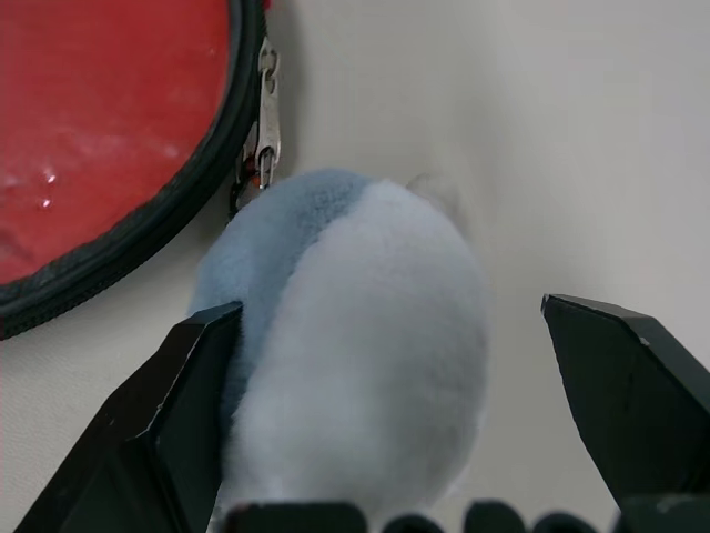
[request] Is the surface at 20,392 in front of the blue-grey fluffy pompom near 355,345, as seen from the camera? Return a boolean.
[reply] false
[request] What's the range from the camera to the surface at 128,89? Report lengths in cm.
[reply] 12.6
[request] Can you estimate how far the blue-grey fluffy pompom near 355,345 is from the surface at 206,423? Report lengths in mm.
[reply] 29
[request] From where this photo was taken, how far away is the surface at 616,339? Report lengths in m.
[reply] 0.076
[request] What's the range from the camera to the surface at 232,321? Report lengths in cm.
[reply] 8.6
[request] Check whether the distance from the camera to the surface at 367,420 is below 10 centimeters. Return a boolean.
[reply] true
